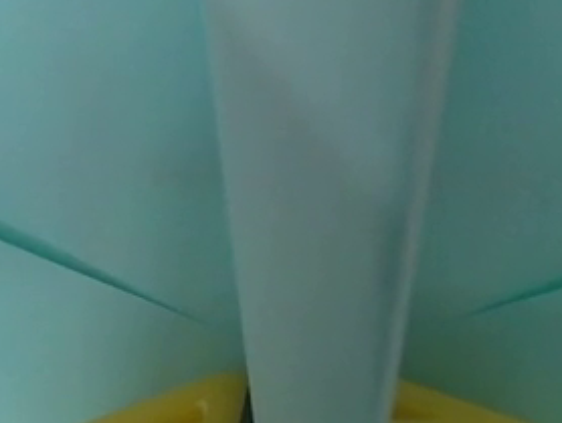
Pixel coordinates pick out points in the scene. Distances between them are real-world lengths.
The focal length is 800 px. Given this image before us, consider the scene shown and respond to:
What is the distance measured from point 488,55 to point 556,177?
0.015m

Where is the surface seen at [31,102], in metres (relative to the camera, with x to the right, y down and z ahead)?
(-0.028, -0.012, 0.089)

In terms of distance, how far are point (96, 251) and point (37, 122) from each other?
16 millimetres

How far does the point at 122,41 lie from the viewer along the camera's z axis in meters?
0.086

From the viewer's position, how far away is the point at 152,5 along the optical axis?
8.5 cm

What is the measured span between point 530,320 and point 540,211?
1.2 cm

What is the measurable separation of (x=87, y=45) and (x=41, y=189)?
18 mm

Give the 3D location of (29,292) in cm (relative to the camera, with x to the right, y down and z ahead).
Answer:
(-3.0, 0.9, 9.6)

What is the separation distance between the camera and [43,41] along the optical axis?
0.286 feet

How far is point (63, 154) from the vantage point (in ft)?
0.296

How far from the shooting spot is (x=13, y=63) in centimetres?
8.8

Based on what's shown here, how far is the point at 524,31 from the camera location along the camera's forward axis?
0.274 feet

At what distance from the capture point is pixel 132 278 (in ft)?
0.305

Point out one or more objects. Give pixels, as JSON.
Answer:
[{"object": "keel", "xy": [336, 27]}]

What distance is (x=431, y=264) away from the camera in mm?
90
